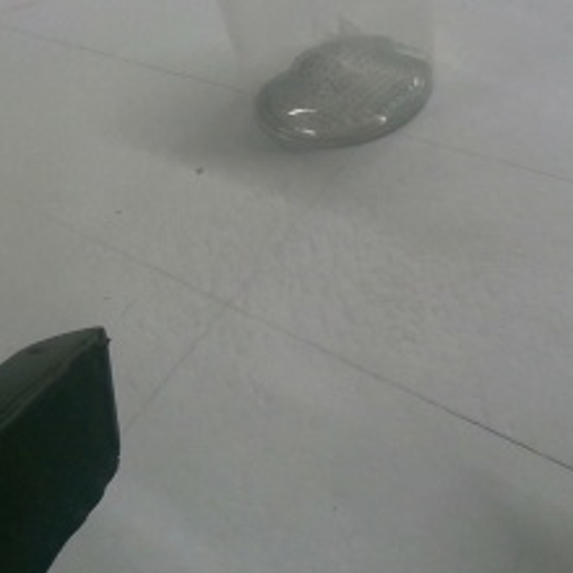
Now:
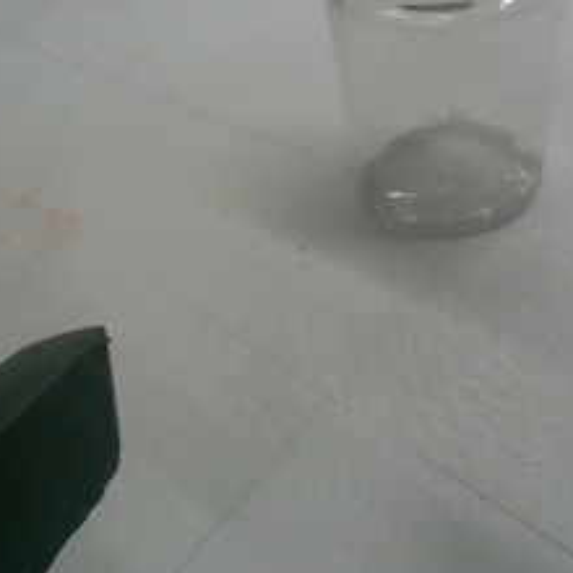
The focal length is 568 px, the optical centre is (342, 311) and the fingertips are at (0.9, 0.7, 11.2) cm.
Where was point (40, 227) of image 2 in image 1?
out of view
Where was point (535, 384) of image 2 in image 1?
[425, 270]
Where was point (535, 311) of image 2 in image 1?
[425, 205]
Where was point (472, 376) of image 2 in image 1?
[366, 270]
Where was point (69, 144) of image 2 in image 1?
out of view
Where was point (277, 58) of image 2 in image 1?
out of view
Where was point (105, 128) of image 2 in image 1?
out of view
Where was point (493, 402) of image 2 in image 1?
[387, 291]
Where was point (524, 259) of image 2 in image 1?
[415, 159]
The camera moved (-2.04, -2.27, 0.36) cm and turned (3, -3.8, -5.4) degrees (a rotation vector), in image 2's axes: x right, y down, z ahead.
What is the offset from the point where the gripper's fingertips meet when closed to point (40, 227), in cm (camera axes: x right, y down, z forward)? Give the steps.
Same point in image 1: out of view, so can't triangulate
Depth ≈ 25.4 cm
Right of the camera = (x − centre x) × depth / focal length = (40 − 342) × 25.4 / 568 = -13.5 cm
Down from the camera = (y − centre y) × depth / focal length = (227 − 311) × 25.4 / 568 = -3.8 cm
From the fingertips = (right, down, depth) − fingertips = (-13.5, -3.8, 25.4) − (0.9, 0.7, 11.2) = (-14.4, -4.5, 14.2) cm
Between the fingers? no
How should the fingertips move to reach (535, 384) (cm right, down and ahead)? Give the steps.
Same point in image 1: (425, 270)
Lens distortion: small
With the camera's turn undone = (425, 270) rotated by (-3, 3.8, 5.4) degrees = (466, 309)
Shift in y = 309 − 384 = -75 px
Pixels from centre = 309 − 311 = -2 px
Depth = (focal length × move down − pixels from centre × move ahead) / shift = (568 × (-2.27) − (-2) × 0.36) / (-75) = (-1289.36 − (-0.72)) / (-75) = -1288.64 / (-75) = 17.2 cm
Right of the camera = (x − centre x) × depth / focal length = (535 − 342) × 17.2 / 568 = 5.8 cm
Down from the camera = (y − centre y) × depth / focal length = (384 − 311) × 17.2 / 568 = 2.2 cm
From the fingertips = (right, down, depth) − fingertips = (5.8, 2.2, 17.2) − (0.9, 0.7, 11.2) = (4.9, 1.5, 6.0) cm
Between the fingers? no
